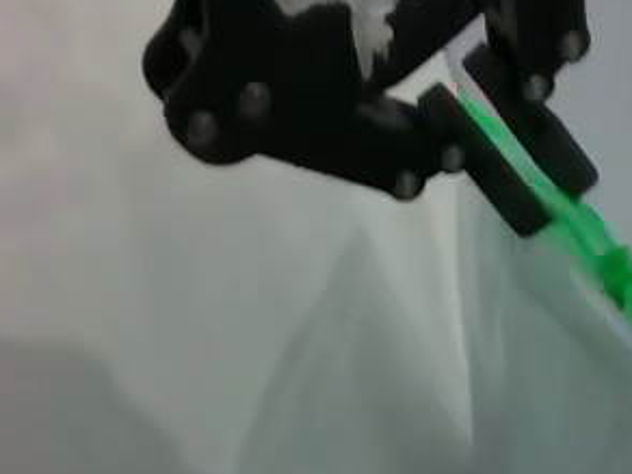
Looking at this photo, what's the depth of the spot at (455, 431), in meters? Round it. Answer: 0.45 meters
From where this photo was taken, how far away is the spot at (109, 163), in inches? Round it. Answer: 15 inches
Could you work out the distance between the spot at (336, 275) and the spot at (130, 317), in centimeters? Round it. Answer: 10 centimeters
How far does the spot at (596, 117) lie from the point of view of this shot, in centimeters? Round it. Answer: 50 centimeters
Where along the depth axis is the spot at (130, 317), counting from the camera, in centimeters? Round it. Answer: 35 centimeters
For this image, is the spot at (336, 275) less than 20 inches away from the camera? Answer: Yes
